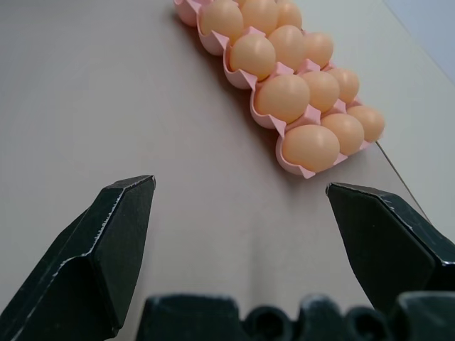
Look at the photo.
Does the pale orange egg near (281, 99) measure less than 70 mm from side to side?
Yes.
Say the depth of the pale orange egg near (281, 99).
223 mm.
